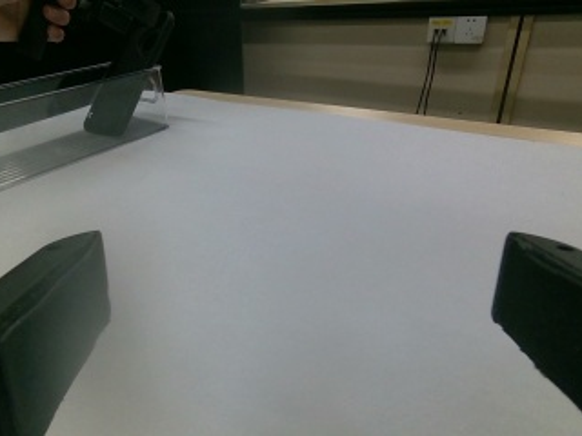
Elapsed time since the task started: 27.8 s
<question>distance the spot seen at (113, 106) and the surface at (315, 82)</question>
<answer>134.4 centimetres.</answer>
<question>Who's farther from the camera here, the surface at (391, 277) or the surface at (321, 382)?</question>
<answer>The surface at (391, 277).</answer>
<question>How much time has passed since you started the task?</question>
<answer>27.8 seconds have passed since I started the task.</answer>
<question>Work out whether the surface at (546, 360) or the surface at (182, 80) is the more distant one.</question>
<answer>The surface at (182, 80).</answer>
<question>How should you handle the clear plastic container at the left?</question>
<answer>Grip it gently and keep it level.</answer>
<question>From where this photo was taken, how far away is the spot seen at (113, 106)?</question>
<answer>41.0 centimetres.</answer>
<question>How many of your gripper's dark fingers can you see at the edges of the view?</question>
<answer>Two dark gripper fingers are visible, one on each side.</answer>
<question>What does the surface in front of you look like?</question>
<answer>It is a mostly bare, flat, whitish tabletop.</answer>
